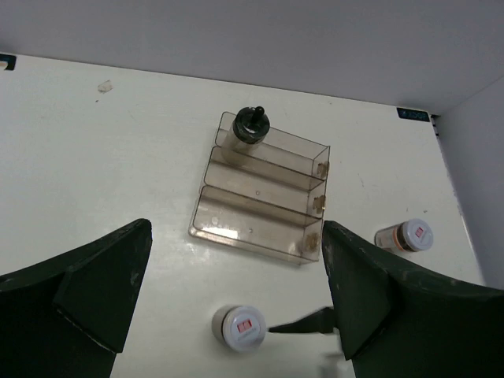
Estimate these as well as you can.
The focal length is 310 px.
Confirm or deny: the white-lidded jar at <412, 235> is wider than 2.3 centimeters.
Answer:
Yep.
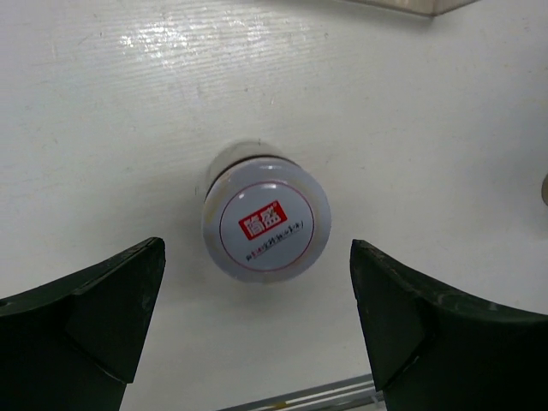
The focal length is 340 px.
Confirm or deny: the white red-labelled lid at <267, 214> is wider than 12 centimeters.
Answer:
Nope.
